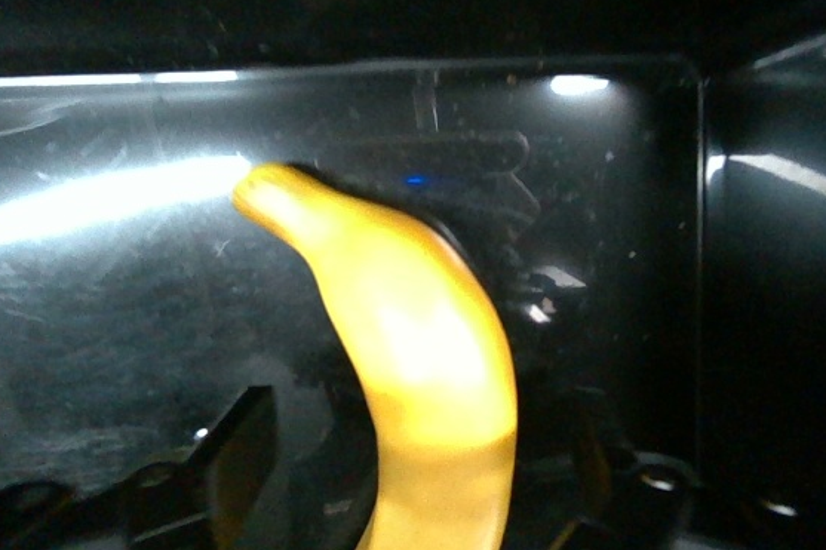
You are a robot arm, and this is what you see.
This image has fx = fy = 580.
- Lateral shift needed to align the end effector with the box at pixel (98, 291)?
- Left: 9.4 centimeters
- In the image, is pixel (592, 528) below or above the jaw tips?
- Below
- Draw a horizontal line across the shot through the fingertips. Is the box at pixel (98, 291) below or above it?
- Above
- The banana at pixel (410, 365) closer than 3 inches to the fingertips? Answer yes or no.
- Yes
